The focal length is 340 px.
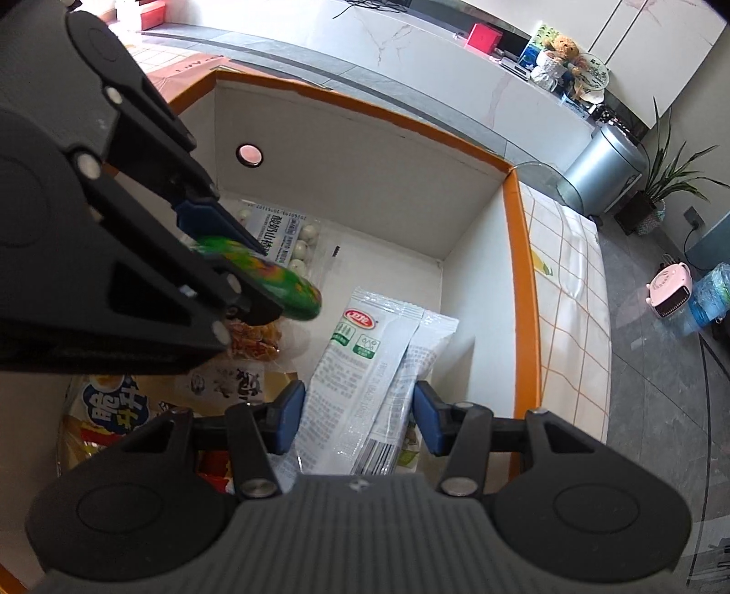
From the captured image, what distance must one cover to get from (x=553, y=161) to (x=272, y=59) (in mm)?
1363

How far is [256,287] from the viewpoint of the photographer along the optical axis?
0.396 ft

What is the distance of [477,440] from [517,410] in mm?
60

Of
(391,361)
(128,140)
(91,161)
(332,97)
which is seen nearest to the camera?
(91,161)

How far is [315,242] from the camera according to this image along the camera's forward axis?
0.829ft

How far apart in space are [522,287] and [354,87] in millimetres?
1384

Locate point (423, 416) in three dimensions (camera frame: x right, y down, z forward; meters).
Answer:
(0.023, 0.040, 0.120)

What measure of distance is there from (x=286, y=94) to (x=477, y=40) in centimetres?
153.1

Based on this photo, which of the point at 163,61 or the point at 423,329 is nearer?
the point at 423,329

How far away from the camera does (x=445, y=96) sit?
4.263ft

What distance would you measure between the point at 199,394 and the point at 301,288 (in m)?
0.09

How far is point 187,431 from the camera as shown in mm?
73

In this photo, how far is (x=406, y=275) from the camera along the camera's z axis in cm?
26.3

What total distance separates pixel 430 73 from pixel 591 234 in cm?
124.3

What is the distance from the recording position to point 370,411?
0.14 metres

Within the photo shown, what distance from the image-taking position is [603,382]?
0.908 ft

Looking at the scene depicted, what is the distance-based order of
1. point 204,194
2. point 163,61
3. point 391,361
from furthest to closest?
point 163,61
point 391,361
point 204,194

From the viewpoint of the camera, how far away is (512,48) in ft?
3.86

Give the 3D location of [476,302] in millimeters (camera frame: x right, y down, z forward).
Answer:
(71, -3, 203)

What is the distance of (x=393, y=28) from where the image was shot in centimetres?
111.8

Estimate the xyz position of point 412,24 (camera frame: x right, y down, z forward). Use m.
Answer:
(0.220, -1.213, 1.085)

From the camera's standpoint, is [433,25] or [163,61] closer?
[163,61]

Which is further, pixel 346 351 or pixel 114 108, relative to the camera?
pixel 346 351
